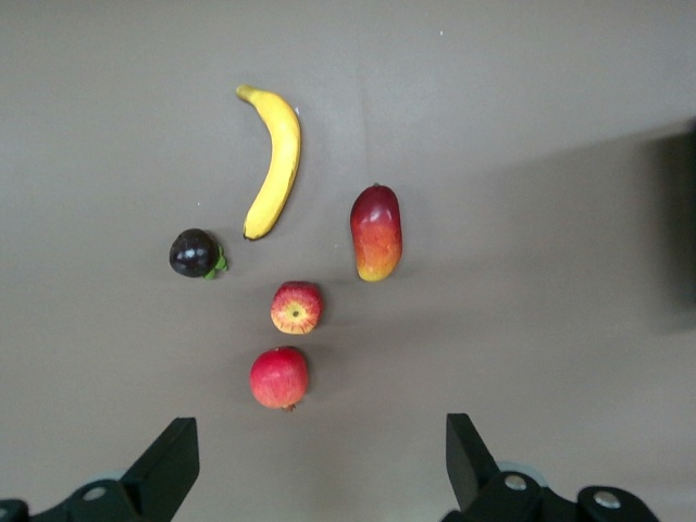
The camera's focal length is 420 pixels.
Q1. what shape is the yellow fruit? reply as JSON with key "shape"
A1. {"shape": "curved, elongated"}

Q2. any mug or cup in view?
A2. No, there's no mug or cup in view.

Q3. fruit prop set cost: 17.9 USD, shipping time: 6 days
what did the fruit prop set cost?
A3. 17.9 USD

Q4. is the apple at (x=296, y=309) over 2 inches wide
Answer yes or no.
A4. Yes

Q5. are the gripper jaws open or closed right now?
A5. open, spread apart

